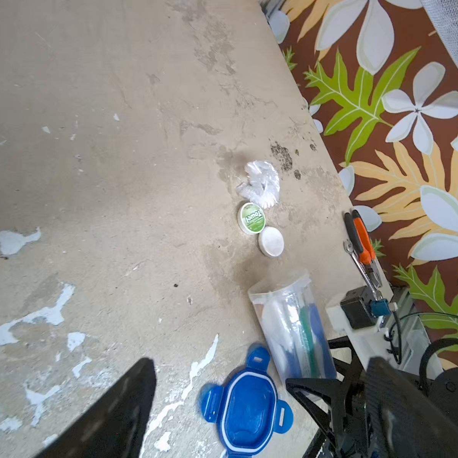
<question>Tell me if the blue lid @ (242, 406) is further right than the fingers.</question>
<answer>No</answer>
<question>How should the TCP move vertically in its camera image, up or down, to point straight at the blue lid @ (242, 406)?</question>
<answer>Down</answer>
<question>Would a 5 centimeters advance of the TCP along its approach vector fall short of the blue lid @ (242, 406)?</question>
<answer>Yes</answer>
